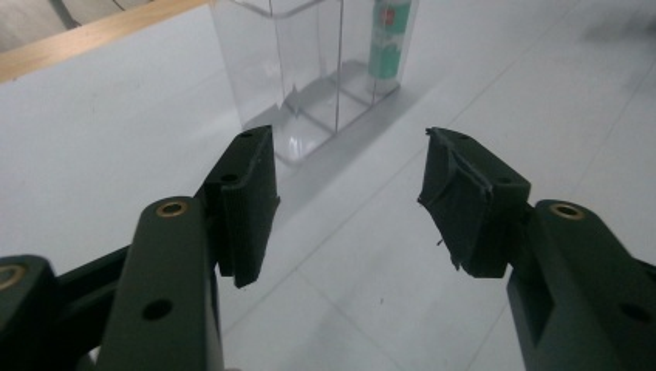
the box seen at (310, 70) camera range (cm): 18.6
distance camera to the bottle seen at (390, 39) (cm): 23.0
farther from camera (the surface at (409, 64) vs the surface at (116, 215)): surface at (409, 64)
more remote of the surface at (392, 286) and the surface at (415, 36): surface at (415, 36)
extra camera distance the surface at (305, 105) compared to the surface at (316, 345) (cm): 4.8
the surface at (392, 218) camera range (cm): 20.2
